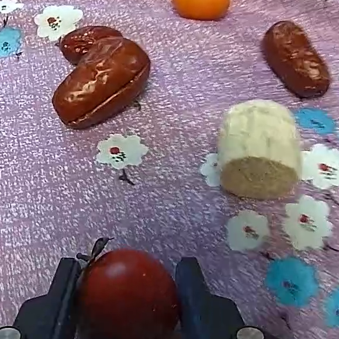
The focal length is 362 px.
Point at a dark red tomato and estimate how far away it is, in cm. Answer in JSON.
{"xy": [128, 294], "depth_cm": 9.9}
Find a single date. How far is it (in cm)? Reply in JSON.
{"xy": [296, 58], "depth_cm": 15.5}
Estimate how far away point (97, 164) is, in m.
0.15
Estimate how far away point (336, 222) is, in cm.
13.4
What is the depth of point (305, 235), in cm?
13.3
